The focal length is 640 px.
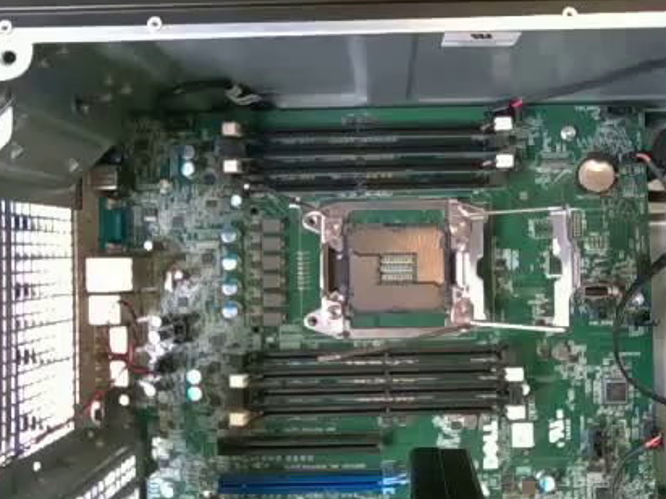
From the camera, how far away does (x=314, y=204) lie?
361mm

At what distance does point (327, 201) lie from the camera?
0.359m

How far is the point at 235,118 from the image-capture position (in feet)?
1.190

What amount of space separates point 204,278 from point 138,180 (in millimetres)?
68

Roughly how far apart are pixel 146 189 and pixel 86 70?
0.105 m

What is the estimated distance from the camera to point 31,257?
29.8 centimetres

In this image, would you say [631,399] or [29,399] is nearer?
[29,399]

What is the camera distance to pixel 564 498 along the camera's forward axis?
345 millimetres

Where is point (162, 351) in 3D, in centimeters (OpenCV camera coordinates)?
(-9.4, 5.6, 36.5)

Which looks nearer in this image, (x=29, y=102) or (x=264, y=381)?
(x=29, y=102)

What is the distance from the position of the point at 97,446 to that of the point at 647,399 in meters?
0.296

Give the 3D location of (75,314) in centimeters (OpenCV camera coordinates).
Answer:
(-12.9, 3.2, 33.4)

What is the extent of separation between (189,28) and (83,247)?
0.556ft

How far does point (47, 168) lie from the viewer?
28.9cm

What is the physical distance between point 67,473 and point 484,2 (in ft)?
0.883

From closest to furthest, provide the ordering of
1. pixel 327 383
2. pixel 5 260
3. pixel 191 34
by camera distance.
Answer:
pixel 191 34, pixel 5 260, pixel 327 383

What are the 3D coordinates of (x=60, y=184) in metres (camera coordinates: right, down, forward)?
(-0.130, -0.031, 0.316)

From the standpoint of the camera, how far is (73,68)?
0.266 meters

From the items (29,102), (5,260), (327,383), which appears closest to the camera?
(29,102)

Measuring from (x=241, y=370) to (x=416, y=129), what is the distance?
0.537ft

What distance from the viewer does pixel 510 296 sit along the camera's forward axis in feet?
1.149

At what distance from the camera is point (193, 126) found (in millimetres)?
368
